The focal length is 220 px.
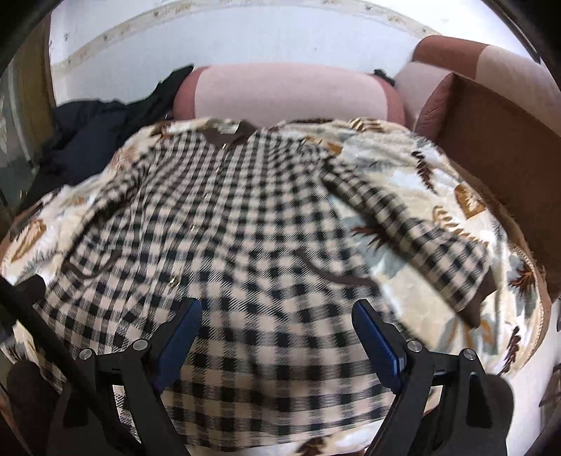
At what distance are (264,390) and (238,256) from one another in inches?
5.88

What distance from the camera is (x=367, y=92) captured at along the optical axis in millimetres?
555

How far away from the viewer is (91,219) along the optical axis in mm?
232

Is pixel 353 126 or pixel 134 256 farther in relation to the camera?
pixel 353 126

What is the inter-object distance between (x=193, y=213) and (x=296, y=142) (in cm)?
31.1

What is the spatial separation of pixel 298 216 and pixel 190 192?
184 mm

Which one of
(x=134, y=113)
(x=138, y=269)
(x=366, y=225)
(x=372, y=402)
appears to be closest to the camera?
(x=372, y=402)

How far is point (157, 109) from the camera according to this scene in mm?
533

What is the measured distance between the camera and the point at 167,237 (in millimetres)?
238

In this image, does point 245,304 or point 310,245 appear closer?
point 245,304

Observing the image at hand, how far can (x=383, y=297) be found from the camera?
207mm

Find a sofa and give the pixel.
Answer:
[497, 147]

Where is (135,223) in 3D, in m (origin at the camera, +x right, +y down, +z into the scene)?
(-0.209, -0.027, 0.272)

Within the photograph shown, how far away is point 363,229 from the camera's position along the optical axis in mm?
297

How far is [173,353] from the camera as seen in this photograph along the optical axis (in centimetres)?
7.2

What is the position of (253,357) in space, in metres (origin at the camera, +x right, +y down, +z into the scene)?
(-0.019, 0.095, 0.160)

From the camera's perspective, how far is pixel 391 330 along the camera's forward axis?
0.260ft

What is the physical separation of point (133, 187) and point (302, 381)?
1.260 feet
